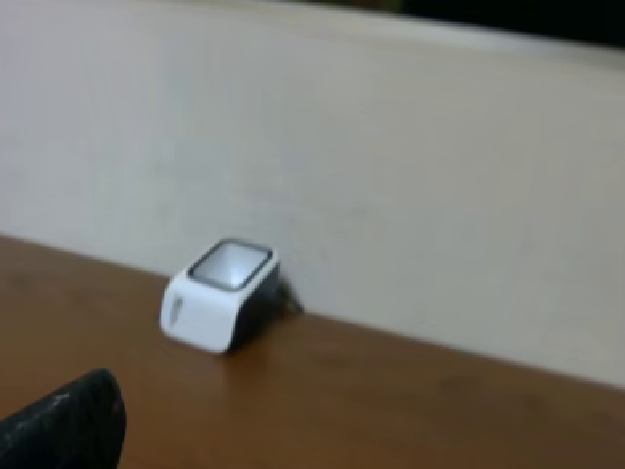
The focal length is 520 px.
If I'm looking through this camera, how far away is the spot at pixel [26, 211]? About 78.5 centimetres.
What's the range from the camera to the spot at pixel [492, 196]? About 58.1 centimetres.
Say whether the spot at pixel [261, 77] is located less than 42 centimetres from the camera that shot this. No.
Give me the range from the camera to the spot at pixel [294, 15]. About 60.5 centimetres.
